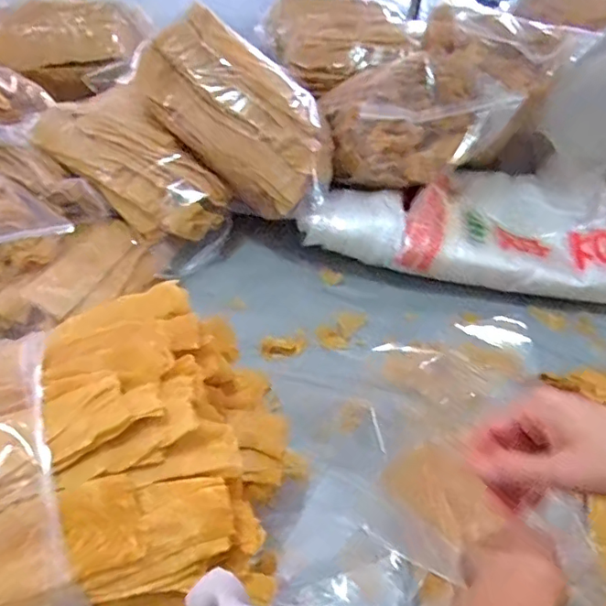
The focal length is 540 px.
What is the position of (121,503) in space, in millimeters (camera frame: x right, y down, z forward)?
(-162, 180, 480)

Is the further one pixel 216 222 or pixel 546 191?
pixel 546 191

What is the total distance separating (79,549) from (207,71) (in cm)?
79.2

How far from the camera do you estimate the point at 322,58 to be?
1.372 meters

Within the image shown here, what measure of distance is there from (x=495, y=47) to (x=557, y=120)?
20.2 cm

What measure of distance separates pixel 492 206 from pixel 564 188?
0.176 meters

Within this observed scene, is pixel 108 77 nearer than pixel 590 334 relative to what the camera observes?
No

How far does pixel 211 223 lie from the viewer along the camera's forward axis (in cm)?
102.7

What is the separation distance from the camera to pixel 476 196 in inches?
50.98

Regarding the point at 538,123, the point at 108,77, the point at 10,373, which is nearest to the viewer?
the point at 10,373

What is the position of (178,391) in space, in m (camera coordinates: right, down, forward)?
(-0.121, 0.085, 0.519)

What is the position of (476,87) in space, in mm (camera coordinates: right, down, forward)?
(360, -447, 1112)

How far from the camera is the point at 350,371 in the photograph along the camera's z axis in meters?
0.918

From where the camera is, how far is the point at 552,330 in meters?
1.006

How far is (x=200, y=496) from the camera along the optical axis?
1.589 ft

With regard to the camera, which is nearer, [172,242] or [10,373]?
[10,373]

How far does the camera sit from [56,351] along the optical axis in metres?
0.539

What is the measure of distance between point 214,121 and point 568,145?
0.703 metres

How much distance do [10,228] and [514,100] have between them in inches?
39.48

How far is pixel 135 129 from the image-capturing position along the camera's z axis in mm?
1035

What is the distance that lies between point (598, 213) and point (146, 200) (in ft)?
2.961

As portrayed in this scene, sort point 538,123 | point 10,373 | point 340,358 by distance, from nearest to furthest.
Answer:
point 10,373 → point 340,358 → point 538,123

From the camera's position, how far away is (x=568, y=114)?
3.434 ft
